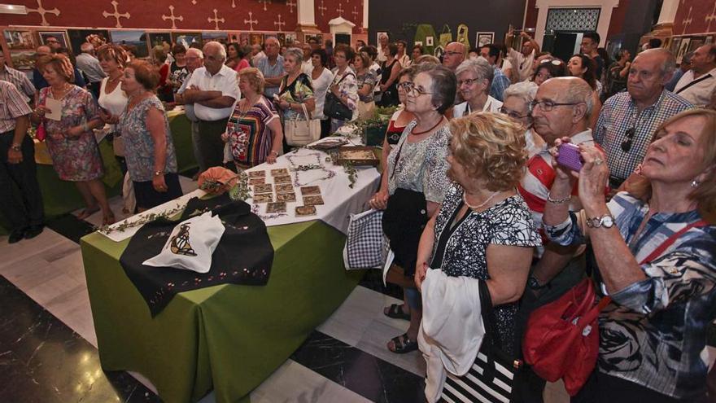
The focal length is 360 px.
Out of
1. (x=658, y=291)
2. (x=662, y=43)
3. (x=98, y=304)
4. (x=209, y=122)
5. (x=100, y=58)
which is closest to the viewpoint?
(x=658, y=291)

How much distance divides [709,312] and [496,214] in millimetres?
608

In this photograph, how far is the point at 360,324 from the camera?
2.54m

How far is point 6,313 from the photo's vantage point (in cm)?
262

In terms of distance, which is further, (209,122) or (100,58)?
(209,122)

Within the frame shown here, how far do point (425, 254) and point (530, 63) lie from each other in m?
6.11

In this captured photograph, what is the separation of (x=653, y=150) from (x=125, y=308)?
2223 millimetres

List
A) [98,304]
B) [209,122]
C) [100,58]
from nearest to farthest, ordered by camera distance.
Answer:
[98,304] → [100,58] → [209,122]

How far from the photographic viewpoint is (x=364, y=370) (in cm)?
219

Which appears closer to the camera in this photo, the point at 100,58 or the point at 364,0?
the point at 100,58

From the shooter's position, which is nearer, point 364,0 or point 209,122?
point 209,122

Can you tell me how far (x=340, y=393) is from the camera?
2043 millimetres

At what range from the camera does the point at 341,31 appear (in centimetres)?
1300

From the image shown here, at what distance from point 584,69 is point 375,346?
3.32 meters

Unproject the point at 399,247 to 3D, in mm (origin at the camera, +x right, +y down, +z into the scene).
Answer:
(219, 243, 1908)

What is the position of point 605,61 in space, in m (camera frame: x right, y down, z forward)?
(3.98, -2.25, 5.86)

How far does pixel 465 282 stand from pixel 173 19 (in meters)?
9.39

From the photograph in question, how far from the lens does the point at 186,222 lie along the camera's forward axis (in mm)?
1731

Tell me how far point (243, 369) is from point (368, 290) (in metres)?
1.28

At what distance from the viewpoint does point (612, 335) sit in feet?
3.97

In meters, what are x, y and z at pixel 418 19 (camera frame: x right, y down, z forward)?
(2.32, -6.94, 13.95)

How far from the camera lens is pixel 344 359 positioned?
226 centimetres

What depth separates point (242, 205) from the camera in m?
2.06
